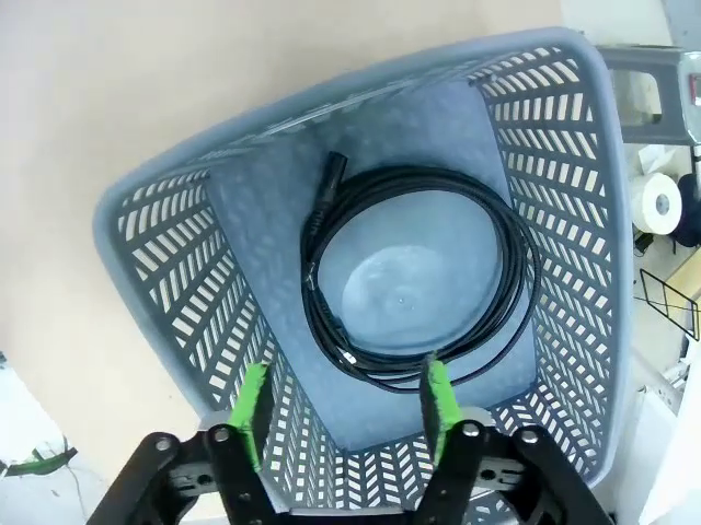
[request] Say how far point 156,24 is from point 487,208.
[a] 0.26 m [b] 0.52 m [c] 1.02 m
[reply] a
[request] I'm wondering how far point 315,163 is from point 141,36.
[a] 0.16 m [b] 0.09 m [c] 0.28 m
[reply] a
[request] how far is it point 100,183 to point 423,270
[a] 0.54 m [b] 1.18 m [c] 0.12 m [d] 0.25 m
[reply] d
